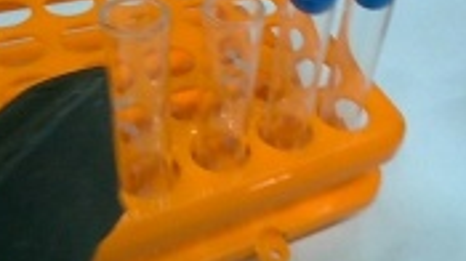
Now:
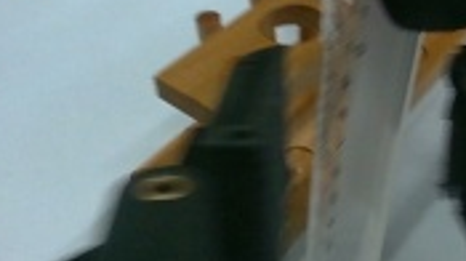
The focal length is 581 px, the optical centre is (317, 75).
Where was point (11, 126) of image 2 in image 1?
[404, 7]
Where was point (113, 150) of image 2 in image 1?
out of view
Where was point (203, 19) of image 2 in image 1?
out of view
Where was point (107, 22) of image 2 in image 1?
out of view
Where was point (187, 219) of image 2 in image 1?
on the gripper
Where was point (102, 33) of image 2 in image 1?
out of view
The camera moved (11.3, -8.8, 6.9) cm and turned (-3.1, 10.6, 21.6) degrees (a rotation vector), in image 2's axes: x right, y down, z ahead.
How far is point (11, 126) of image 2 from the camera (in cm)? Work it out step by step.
Match in image 1: (404, 7)
Lens distortion: small
With the camera's turn undone = (404, 7) rotated by (3.1, -10.6, -21.6) degrees = (262, -31)
Shift in x = 262 - 11 = 251 px
Pixels from centre = 262 - 317 = -55 px
Depth = (focal length * move right - pixels from centre * move ahead) / shift = (581 * 11.3 - (-55) * 6.9) / 251 = (6565.3 - (-379.5)) / 251 = 6944.8 / 251 = 27.7 cm
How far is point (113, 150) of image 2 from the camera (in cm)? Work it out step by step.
Match in image 1: out of view, so can't triangulate
Estimated depth ~ 26.6 cm
